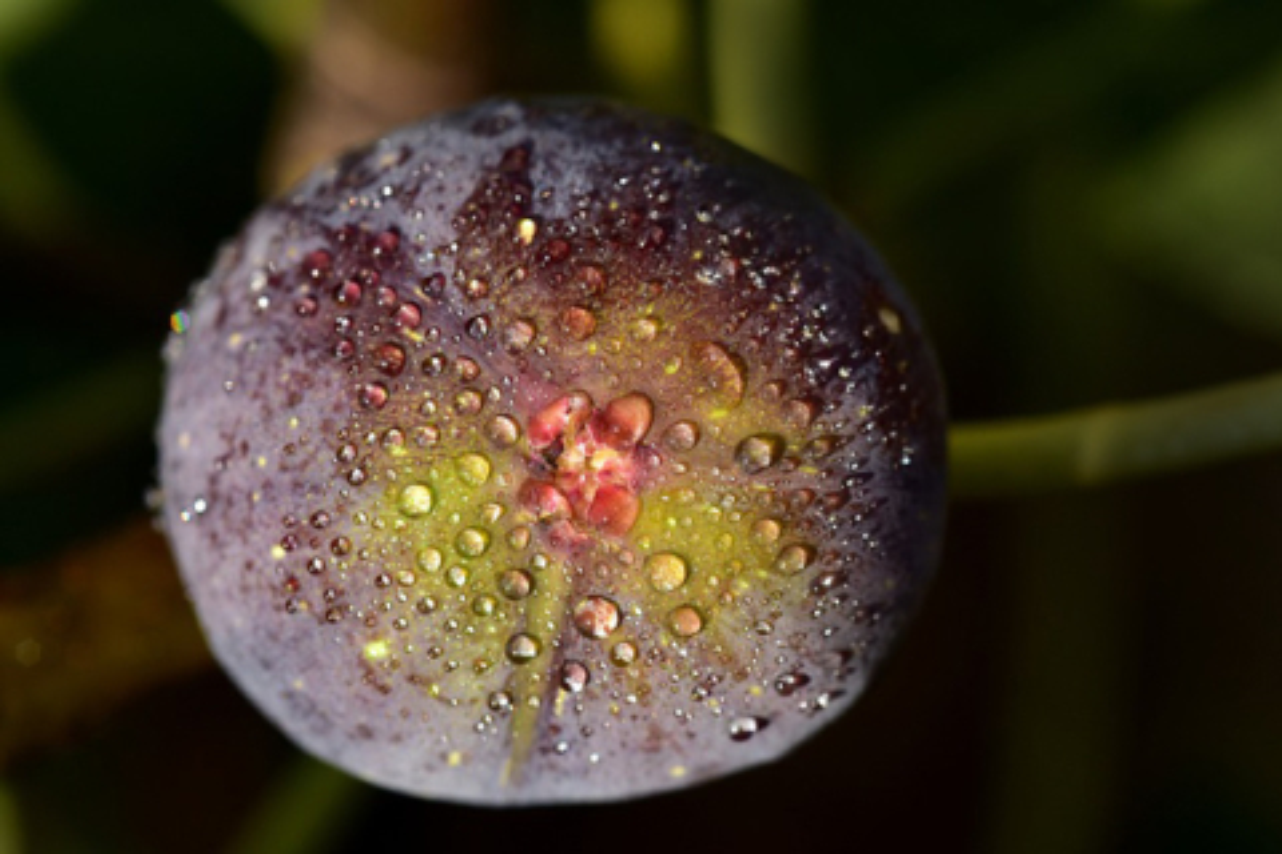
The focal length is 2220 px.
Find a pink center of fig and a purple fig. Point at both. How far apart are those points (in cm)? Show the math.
Pink center of fig: at (588, 465), depth ≈ 12.5 cm
Purple fig: at (551, 455), depth ≈ 12.5 cm
Gap across the image ≈ 0.2 cm
Depth gap = 12.5 - 12.5 = 0.0 cm
Distance = sqrt(gap across the image^2 + depth gap^2) = sqrt(0.2^2 + 0.0^2) = 0.2 cm
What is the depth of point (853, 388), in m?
0.130
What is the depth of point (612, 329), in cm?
12.6
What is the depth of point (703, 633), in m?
0.126
